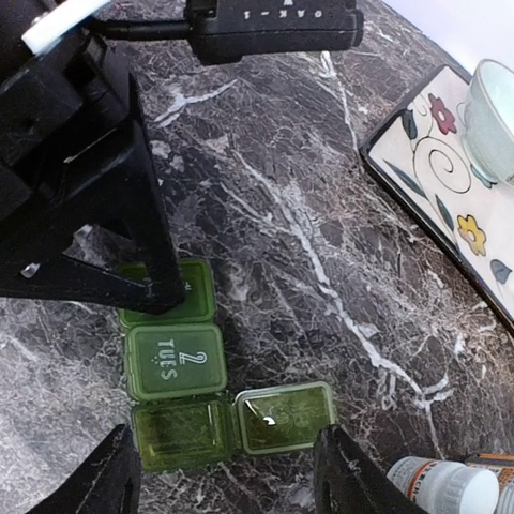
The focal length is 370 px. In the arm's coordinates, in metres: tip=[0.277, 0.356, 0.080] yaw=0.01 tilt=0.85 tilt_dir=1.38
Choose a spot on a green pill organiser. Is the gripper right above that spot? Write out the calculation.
Green pill organiser: at (196, 433)
Going straight down, the gripper lands at: (201, 429)
Gap right in the image ≈ -0.002 m
Gap up in the image ≈ -0.002 m
Image right, in the arm's axes = (cos(yaw), sin(yaw)) = (cos(0.01), sin(0.01)) = (1.000, 0.010)
Image up, in the arm's axes = (-sin(yaw), cos(yaw)) = (-0.010, 1.000)
Move = gap right · image right + gap up · image up = -0.002 · (1.000, 0.010) + (-0.002) · (-0.010, 1.000) = (-0.002, -0.002) m
Target = tip + move = (0.277, 0.356) + (-0.002, -0.002) = (0.275, 0.354) m
Distance to move = √((-0.002)² + (-0.002)²) = 0.003 m
Lined up (within 0.02 m)? 0.003 < 0.02, so yes
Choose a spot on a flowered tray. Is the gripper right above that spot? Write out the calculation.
Flowered tray: at (505, 235)
Going straight down, the gripper lands at: (201, 429)
Gap right in the image ≈ 0.239 m
Gap up in the image ≈ 0.118 m
Image right, in the arm's axes = (cos(yaw), sin(yaw)) = (cos(0.01), sin(0.01)) = (1.000, 0.010)
Image up, in the arm's axes = (-sin(yaw), cos(yaw)) = (-0.010, 1.000)
Move = gap right · image right + gap up · image up = 0.239 · (1.000, 0.010) + 0.118 · (-0.010, 1.000) = (0.238, 0.120) m
Target = tip + move = (0.277, 0.356) + (0.238, 0.120) = (0.515, 0.476) m
Distance to move = √(0.238² + 0.120²) = 0.267 m
Lined up (within 0.02 m)? 0.267 ≥ 0.02, so no
